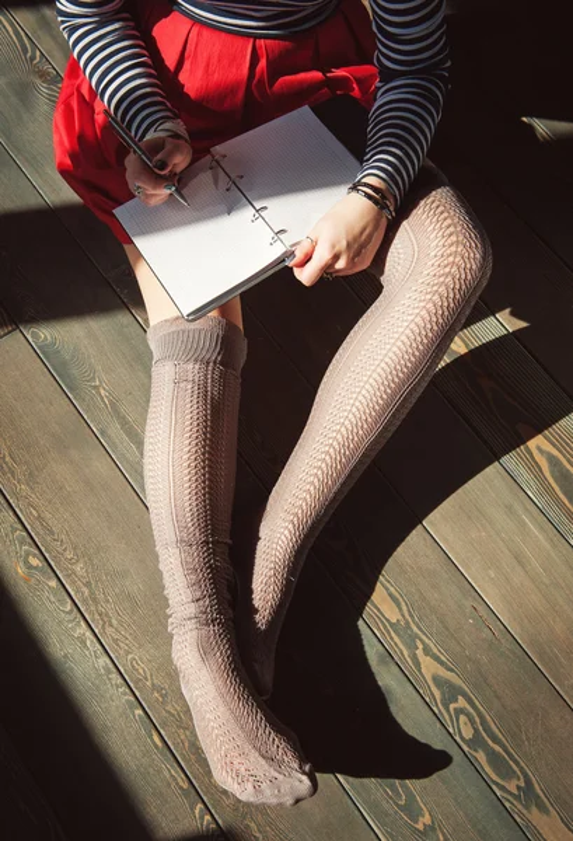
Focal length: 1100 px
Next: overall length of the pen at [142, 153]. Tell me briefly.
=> At its longest, the pen at [142, 153] measures roughly 0.12 m.
